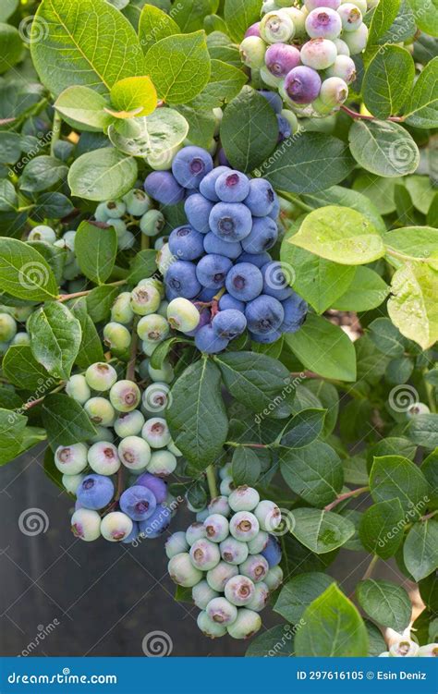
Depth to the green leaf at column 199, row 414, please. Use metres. Approximately 0.442 metres.
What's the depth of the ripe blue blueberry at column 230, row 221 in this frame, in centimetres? Approximately 41.7 centimetres.
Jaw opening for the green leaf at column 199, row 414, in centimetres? Approximately 2.3 centimetres.
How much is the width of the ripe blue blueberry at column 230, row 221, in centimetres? Approximately 1.6 centimetres.
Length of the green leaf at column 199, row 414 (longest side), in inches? Approximately 1.7 inches.
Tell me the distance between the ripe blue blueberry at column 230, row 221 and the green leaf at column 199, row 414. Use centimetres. Approximately 7.8 centimetres.
